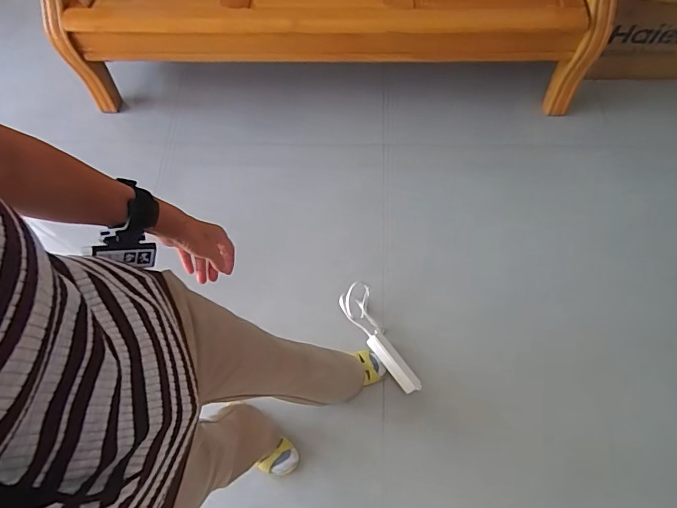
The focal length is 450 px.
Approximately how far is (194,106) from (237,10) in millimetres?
448

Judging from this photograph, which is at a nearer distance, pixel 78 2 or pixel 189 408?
pixel 189 408

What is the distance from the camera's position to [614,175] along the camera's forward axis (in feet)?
4.764

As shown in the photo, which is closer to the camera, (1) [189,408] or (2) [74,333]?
(2) [74,333]

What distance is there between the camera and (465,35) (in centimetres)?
127.2

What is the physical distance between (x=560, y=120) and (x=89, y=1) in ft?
4.968

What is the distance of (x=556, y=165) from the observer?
1490 millimetres

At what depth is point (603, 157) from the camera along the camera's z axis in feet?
4.841

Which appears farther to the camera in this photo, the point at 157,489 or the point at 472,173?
the point at 472,173

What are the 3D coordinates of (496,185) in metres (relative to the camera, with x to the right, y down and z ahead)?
(0.523, -0.227, 1.483)

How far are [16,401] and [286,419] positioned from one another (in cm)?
100.1

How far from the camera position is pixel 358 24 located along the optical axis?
4.042 feet

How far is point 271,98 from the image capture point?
5.192 ft

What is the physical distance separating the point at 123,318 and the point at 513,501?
1091 millimetres

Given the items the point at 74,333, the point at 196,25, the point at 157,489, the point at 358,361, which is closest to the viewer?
the point at 74,333

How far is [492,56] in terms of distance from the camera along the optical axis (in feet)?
4.323

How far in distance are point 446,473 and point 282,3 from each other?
1343 mm

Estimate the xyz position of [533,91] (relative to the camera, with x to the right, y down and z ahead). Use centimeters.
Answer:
(65.1, -54.3, 149.1)

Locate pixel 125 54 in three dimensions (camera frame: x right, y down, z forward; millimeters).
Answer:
(-633, -593, 1330)

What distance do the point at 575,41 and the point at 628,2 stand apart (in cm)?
21.2

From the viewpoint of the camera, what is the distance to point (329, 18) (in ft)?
4.091

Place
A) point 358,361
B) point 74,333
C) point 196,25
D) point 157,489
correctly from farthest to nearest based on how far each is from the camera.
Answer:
point 196,25
point 358,361
point 157,489
point 74,333

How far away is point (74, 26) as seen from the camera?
1.259 meters
